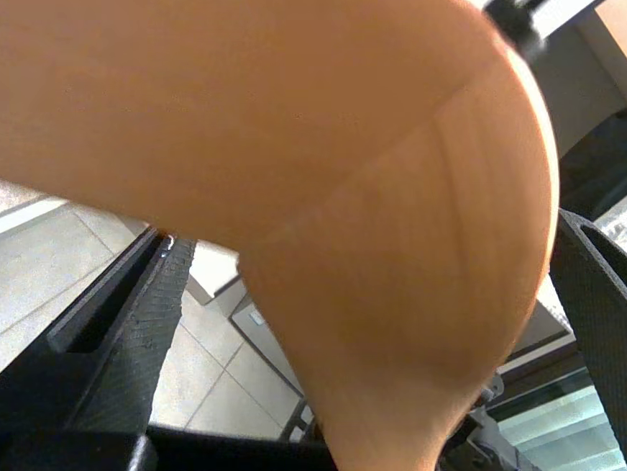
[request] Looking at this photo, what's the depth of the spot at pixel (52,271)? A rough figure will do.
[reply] I'd say 161 cm.
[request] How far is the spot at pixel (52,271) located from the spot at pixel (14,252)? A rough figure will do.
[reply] roughly 13 cm
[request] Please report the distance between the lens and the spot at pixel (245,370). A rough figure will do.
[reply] 184 cm or so.
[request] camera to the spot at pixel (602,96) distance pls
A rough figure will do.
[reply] It's roughly 163 cm from the lens.
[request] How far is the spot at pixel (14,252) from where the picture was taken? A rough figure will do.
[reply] 152 cm or so.
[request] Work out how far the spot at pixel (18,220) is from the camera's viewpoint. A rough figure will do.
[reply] The camera is 132 cm from the spot at pixel (18,220).
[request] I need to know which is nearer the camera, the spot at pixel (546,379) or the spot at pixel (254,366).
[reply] The spot at pixel (546,379) is closest.
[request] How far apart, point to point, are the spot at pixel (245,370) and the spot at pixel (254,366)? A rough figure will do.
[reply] It comes to 5 cm.
